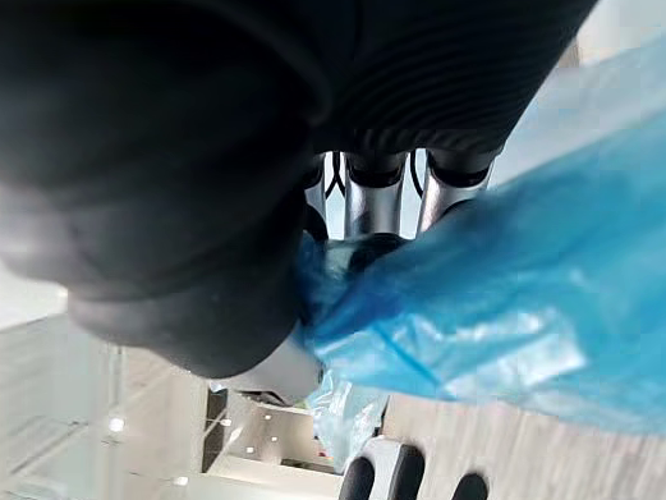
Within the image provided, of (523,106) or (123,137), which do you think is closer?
(123,137)

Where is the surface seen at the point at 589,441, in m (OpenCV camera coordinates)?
(0.759, 0.566, 1.065)

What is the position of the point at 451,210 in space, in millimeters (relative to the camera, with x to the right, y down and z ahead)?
(27, -9, 90)

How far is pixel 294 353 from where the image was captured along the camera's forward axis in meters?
0.091

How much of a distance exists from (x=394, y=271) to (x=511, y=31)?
4.4 centimetres

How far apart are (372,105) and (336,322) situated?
0.143 ft

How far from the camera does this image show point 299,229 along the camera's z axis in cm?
7.3

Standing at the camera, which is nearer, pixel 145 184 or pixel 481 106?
pixel 145 184

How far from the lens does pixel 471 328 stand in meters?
0.071

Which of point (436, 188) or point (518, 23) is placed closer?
point (518, 23)

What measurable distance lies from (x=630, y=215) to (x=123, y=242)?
0.071 m

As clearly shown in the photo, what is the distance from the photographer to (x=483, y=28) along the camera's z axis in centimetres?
5.6

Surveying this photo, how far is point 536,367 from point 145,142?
0.069m

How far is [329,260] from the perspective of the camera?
0.308 ft

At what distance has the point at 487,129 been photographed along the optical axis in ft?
0.243

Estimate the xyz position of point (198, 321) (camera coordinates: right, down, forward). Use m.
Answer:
(-0.023, 0.012, 0.065)

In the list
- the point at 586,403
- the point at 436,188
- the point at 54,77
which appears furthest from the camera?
the point at 436,188

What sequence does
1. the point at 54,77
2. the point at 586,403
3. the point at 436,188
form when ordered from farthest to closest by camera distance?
the point at 436,188
the point at 586,403
the point at 54,77

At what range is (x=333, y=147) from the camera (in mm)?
80

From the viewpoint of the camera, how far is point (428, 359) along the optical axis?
76 millimetres

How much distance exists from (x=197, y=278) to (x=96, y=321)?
17 millimetres

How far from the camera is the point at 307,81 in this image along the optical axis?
6.0 cm

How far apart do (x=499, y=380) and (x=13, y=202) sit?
8.0 centimetres
